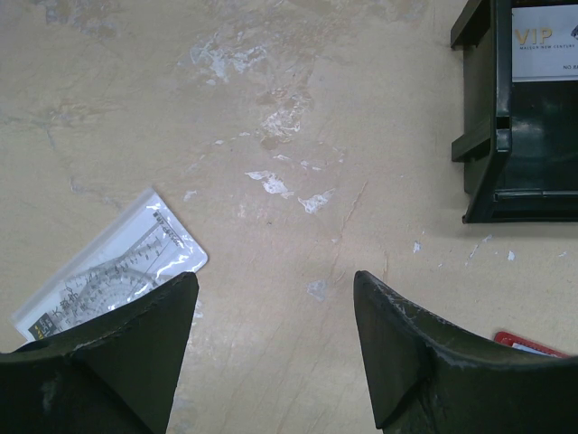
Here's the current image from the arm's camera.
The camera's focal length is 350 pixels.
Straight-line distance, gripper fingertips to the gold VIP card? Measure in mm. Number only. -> 284
